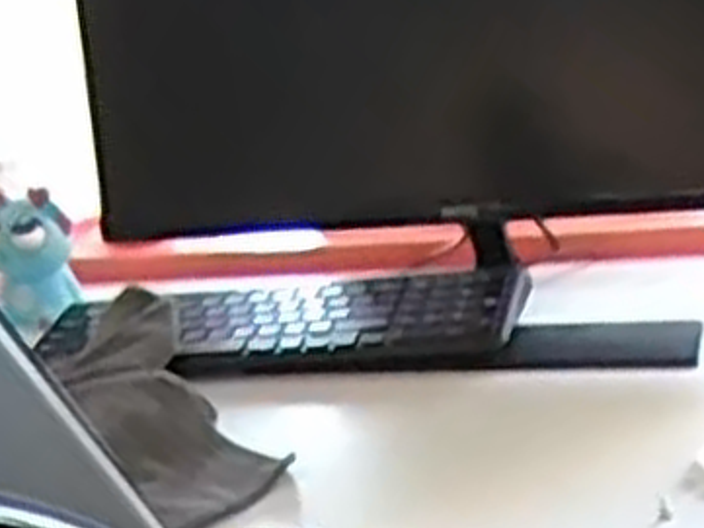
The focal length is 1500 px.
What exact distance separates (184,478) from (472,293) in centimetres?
25.6

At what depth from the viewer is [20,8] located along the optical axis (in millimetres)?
1206

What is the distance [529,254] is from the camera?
1.176 metres

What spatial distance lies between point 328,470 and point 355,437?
0.028m

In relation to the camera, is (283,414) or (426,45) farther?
(426,45)

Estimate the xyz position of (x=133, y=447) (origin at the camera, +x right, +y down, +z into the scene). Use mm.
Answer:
(-135, 114, 935)

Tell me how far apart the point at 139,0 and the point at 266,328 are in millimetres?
320

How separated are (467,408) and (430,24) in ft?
1.252

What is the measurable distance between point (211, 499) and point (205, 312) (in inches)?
11.02

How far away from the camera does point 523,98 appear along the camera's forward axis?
3.929ft

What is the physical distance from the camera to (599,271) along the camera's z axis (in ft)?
3.857

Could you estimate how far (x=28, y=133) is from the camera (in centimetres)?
124.6

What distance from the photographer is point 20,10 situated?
120.5cm

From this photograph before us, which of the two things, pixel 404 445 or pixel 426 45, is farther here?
pixel 426 45

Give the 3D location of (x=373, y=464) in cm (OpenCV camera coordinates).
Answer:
(1.4, 12.8, 94.7)

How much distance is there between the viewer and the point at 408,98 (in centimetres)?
122.8

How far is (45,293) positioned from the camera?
1206 millimetres

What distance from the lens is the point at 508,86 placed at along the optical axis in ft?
3.939

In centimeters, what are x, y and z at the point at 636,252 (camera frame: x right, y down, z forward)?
(23.2, -1.0, 121.1)

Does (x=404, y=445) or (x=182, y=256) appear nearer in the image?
(x=404, y=445)

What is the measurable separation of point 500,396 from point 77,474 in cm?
50.7
